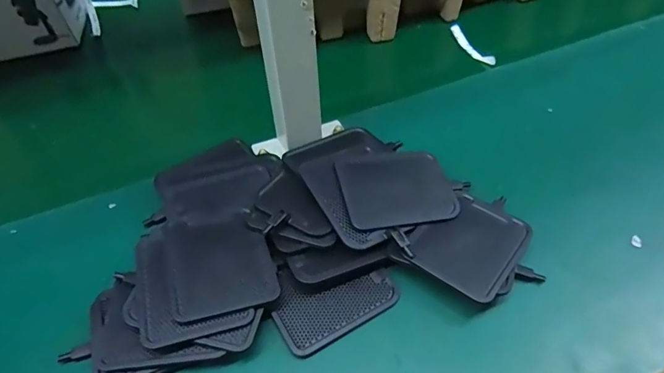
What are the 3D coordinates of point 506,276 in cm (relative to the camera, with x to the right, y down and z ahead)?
(13.6, 7.1, 35.9)

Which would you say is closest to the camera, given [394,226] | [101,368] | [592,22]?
[101,368]

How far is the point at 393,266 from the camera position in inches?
15.32

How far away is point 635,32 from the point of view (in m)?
0.60

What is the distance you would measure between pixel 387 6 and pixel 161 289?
1.408 feet

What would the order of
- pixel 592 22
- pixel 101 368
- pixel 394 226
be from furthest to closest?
pixel 592 22 → pixel 394 226 → pixel 101 368

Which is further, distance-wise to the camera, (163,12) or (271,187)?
(163,12)

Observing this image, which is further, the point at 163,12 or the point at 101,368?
the point at 163,12

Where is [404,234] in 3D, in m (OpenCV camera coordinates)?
(0.059, 0.039, 0.377)

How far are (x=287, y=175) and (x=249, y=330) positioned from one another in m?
0.15

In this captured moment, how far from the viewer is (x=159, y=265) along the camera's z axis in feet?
1.16

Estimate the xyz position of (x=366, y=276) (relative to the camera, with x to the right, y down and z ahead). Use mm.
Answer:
(29, 75, 382)

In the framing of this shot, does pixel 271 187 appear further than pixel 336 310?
Yes

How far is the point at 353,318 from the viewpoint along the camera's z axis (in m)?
0.36

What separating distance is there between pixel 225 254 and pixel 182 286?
4.3 cm

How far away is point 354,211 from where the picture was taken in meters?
0.39

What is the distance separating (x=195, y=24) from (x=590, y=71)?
1.797ft

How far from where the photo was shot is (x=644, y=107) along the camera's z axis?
515 mm

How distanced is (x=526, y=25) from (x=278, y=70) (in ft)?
1.63

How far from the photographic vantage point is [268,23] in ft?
1.16

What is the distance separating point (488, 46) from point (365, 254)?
19.50 inches

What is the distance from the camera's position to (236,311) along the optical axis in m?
0.34

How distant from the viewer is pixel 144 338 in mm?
319
